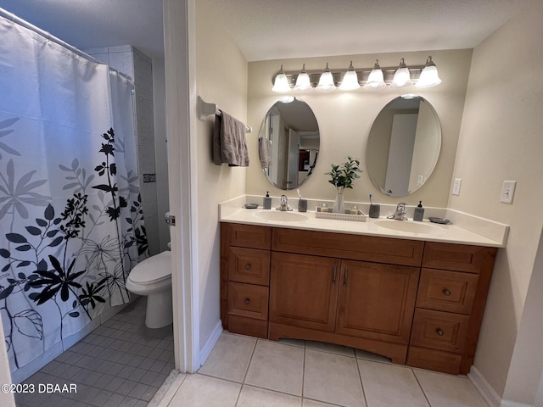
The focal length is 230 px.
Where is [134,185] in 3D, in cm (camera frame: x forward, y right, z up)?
(201, -118, 16)

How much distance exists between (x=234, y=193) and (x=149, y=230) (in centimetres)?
110

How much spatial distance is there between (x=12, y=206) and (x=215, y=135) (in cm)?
113

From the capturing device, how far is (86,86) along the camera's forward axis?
158 centimetres

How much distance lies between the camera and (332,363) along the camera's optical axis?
4.92 ft

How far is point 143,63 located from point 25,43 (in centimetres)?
103

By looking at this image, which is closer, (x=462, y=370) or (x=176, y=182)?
(x=176, y=182)

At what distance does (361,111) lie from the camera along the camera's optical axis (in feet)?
6.11

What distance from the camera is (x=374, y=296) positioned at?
1476 mm

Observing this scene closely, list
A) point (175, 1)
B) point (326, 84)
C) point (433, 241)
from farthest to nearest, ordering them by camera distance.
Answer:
point (326, 84), point (433, 241), point (175, 1)

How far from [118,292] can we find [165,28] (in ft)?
6.07

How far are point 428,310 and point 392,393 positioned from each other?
0.51 metres

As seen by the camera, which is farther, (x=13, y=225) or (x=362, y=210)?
(x=362, y=210)

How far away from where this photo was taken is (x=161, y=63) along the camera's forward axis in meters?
2.25

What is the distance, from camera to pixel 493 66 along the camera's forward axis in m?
1.44

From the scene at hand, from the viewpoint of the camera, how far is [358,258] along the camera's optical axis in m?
1.46

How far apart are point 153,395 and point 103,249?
1.05 m

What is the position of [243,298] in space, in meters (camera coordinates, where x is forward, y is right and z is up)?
(1.66, -0.20, -0.67)

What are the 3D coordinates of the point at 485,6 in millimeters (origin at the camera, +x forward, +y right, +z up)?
(1242, 1145, 1054)

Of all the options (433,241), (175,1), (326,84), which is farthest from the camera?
(326,84)

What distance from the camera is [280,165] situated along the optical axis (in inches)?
80.0

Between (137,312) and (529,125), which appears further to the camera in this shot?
(137,312)

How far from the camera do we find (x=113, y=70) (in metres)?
1.75
